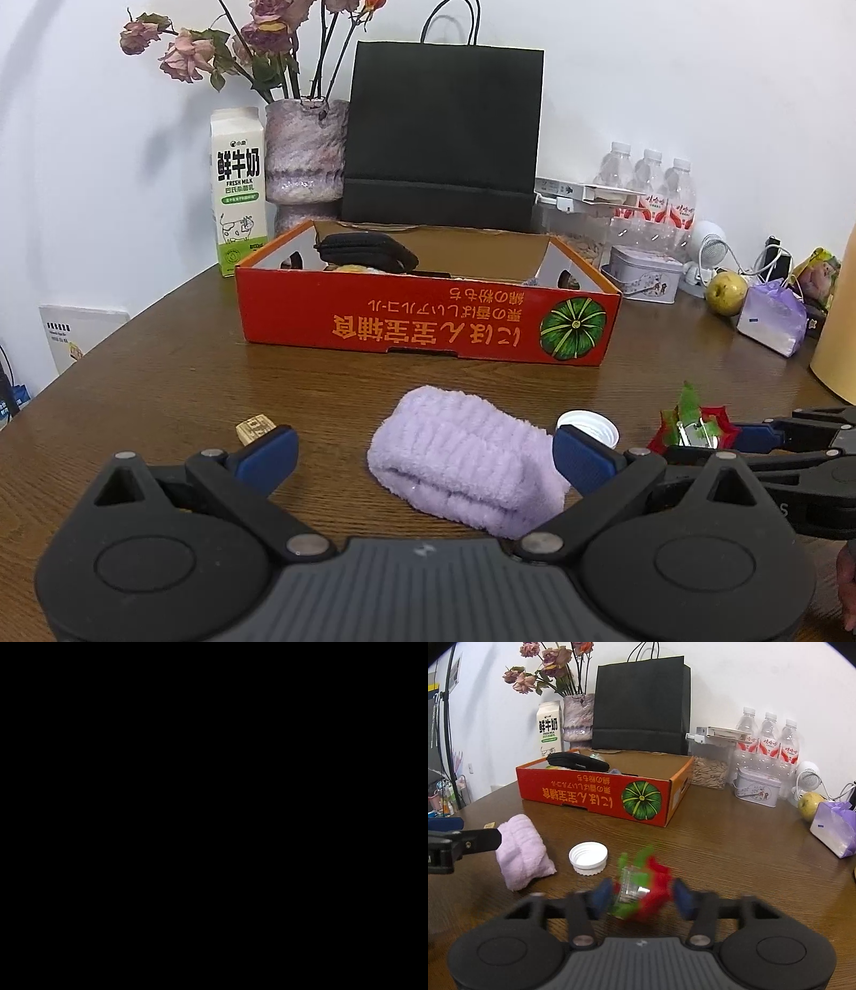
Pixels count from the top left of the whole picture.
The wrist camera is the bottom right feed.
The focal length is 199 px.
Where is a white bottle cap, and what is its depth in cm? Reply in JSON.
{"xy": [588, 857], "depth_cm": 19.6}
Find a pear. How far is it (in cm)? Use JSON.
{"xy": [809, 805], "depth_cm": 30.6}
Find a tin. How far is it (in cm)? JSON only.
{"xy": [757, 790], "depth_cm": 37.9}
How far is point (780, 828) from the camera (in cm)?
30.0
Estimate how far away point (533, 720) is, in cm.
66.2
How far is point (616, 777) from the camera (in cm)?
26.4
